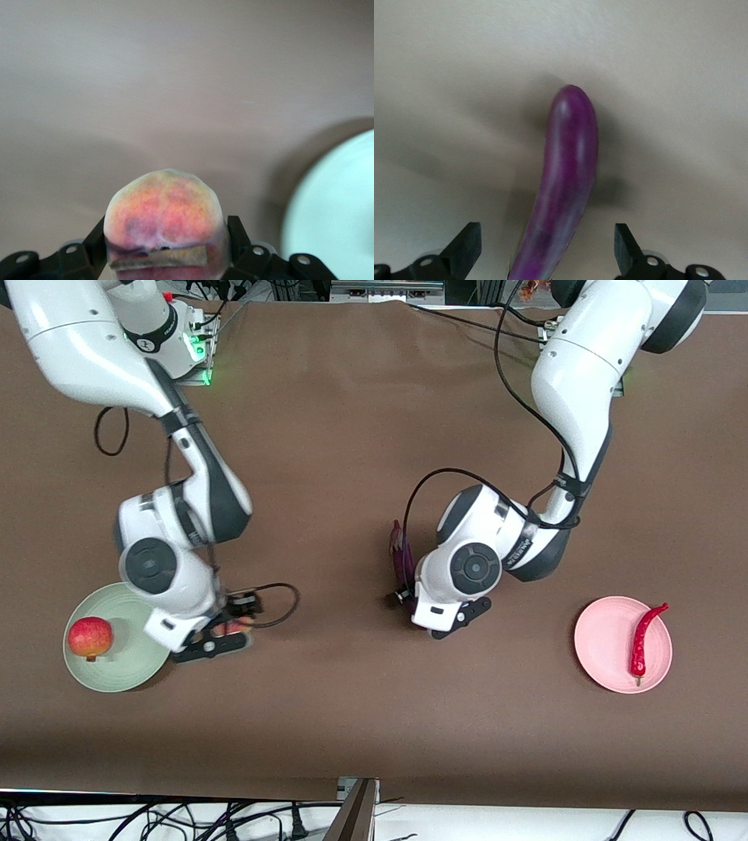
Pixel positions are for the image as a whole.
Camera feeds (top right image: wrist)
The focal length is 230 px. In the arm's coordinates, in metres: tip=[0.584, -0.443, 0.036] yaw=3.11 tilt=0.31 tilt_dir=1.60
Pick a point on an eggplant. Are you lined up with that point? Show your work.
Eggplant: at (563, 181)
Where the gripper would land: (549, 221)
Gap right in the picture ≈ 0.012 m
Gap up in the picture ≈ 0.035 m
Picture right, in the arm's axes = (cos(yaw), sin(yaw)) = (cos(3.11), sin(3.11)) = (-1.000, 0.032)
Picture up, in the arm's axes = (-sin(yaw), cos(yaw)) = (-0.032, -1.000)
Move = gap right × picture right + gap up × picture up = 0.012 × (-1.000, 0.032) + 0.035 × (-0.032, -1.000) = (-0.013, -0.035) m
New position = tip + move = (0.584, -0.443) + (-0.013, -0.035) = (0.571, -0.478) m
Length of the move = √((-0.013)² + (-0.035)²) = 0.037 m
Lined up (within 0.02 m)? 0.037 ≥ 0.02, so no
